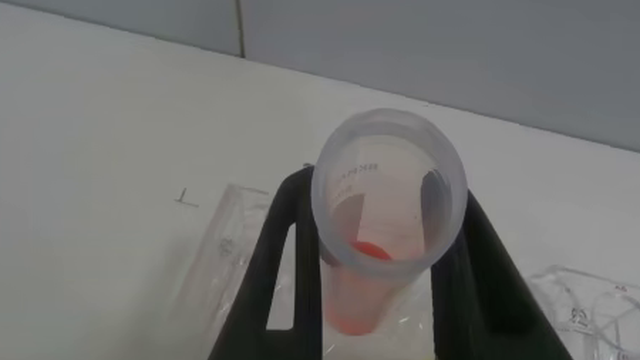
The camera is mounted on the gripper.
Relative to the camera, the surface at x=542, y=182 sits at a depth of 35.6 centimetres.
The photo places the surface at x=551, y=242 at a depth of 32.3 centimetres.
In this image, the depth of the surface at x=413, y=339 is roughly 26.5 centimetres.
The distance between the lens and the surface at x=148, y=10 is 40.2 centimetres.
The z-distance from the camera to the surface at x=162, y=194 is 32.3 centimetres.
